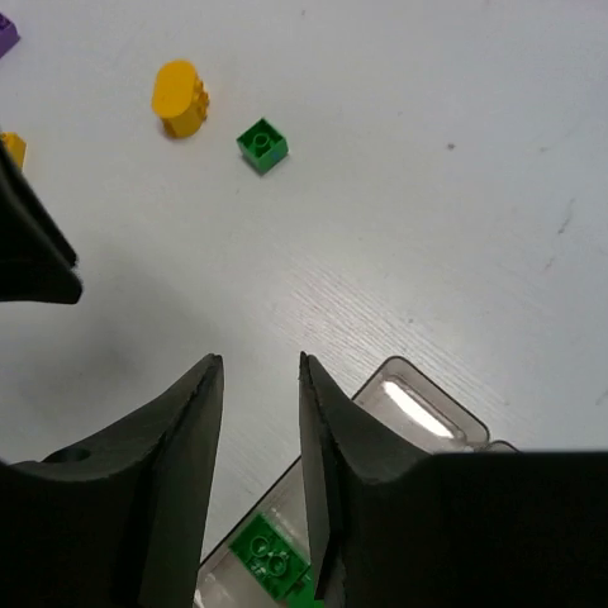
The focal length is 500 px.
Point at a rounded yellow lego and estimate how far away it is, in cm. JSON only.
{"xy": [181, 95], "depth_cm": 44.1}
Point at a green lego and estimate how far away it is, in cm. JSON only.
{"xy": [262, 145], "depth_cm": 42.3}
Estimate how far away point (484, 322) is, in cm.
37.4
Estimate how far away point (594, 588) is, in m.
0.029
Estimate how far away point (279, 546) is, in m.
0.329
